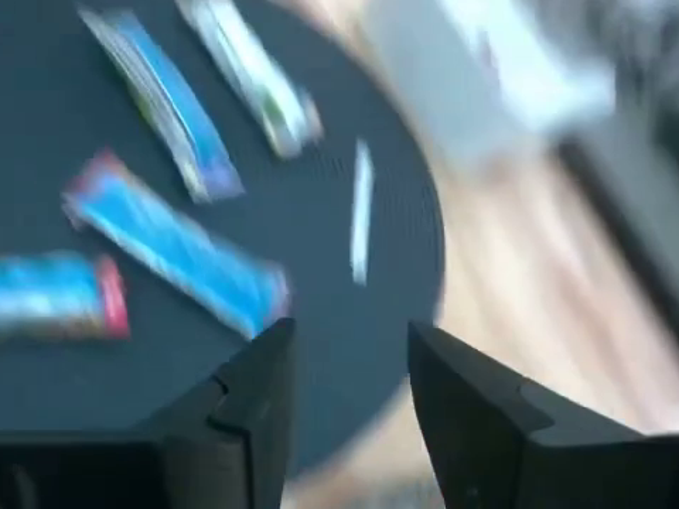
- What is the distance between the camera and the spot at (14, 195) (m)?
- 0.23 meters
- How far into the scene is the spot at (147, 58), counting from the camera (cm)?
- 28 centimeters
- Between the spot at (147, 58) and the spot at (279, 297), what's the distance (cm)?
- 17 centimeters
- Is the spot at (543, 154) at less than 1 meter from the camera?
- yes
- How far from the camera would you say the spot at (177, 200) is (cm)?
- 27 centimeters
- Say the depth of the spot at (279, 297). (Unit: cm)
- 26 centimeters
